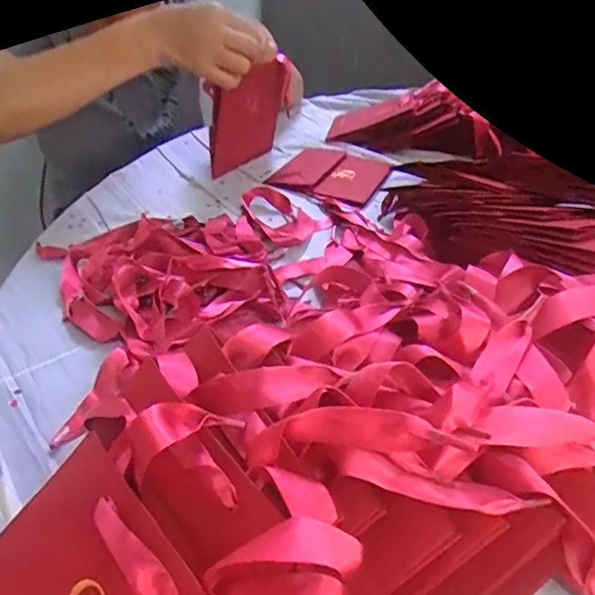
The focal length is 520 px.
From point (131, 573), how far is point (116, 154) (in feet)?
2.494

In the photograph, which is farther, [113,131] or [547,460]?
[113,131]

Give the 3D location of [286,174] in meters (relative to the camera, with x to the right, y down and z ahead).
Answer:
(-0.015, -0.169, 0.715)

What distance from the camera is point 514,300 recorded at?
1.091 feet

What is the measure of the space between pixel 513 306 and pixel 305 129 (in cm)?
61.3

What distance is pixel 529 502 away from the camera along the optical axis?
22.6 cm

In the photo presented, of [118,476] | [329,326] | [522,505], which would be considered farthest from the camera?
[329,326]

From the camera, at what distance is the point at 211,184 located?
2.293ft

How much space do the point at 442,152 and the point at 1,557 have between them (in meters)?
0.719

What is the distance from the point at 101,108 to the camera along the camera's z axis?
2.539 ft

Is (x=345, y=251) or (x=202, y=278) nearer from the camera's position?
(x=202, y=278)

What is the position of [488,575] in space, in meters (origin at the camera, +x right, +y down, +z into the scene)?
(0.087, 0.126, 0.236)

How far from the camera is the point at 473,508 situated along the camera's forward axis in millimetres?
226

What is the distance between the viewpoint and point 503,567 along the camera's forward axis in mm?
234

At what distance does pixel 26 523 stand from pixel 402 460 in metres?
0.192

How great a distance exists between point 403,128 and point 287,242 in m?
0.348

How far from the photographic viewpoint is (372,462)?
9.26 inches

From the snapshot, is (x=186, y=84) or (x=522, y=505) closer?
(x=522, y=505)

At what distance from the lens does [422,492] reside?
231 millimetres

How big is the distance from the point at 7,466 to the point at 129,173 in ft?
1.694

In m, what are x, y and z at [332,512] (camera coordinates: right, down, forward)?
(0.015, 0.094, 0.227)

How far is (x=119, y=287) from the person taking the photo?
0.446 m

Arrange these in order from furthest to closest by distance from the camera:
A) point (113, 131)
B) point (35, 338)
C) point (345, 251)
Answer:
point (113, 131) > point (345, 251) > point (35, 338)
